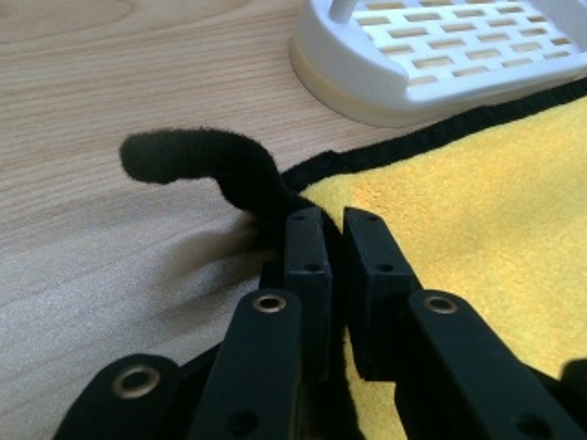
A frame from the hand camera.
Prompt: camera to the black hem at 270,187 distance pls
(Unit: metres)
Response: Approximately 0.088 metres.

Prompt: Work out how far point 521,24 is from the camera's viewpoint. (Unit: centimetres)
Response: Approximately 19.9 centimetres.

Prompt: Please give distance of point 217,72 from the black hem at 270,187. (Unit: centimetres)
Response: Approximately 7.6 centimetres.

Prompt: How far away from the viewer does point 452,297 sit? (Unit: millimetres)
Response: Approximately 71 millimetres.

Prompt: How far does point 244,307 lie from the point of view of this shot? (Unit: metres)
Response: Approximately 0.069 metres.

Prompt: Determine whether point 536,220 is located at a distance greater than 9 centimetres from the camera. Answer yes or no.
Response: Yes.

